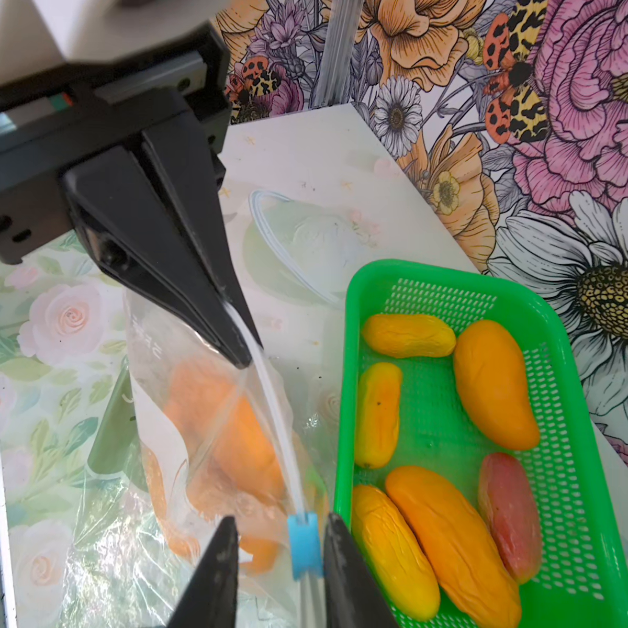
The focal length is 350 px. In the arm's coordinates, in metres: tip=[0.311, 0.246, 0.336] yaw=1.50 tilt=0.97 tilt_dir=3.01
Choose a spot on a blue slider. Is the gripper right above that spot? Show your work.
Blue slider: pixel (303, 543)
Going straight down, the gripper lands at: (281, 529)
Offset right in the image ~ 0.005 m
Offset up in the image ~ -0.003 m
Image right, in the arm's axes = (cos(yaw), sin(yaw)) = (cos(1.50), sin(1.50)) = (0.071, 0.997)
Image up, in the arm's axes = (-sin(yaw), cos(yaw)) = (-0.997, 0.071)
Move = offset right * image right + offset up * image up = 0.005 * (0.071, 0.997) + (-0.003) * (-0.997, 0.071) = (0.003, 0.005) m
Goal = tip + move = (0.311, 0.246) + (0.003, 0.005) = (0.314, 0.251) m
Length of the move = sqrt(0.003**2 + 0.005**2) = 0.006 m
Lined up (within 0.02 m)? 0.006 < 0.02, so yes
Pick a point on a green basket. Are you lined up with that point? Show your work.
Green basket: pixel (436, 408)
Going straight down, the gripper lands at: (281, 529)
Offset right in the image ~ 0.234 m
Offset up in the image ~ 0.135 m
Image right, in the arm's axes = (cos(yaw), sin(yaw)) = (cos(1.50), sin(1.50)) = (0.071, 0.997)
Image up, in the arm's axes = (-sin(yaw), cos(yaw)) = (-0.997, 0.071)
Move = offset right * image right + offset up * image up = 0.234 * (0.071, 0.997) + 0.135 * (-0.997, 0.071) = (-0.118, 0.243) m
Goal = tip + move = (0.311, 0.246) + (-0.118, 0.243) = (0.193, 0.489) m
Length of the move = sqrt((-0.118)**2 + 0.243**2) = 0.270 m
Lined up (within 0.02 m)? 0.270 >= 0.02, so no
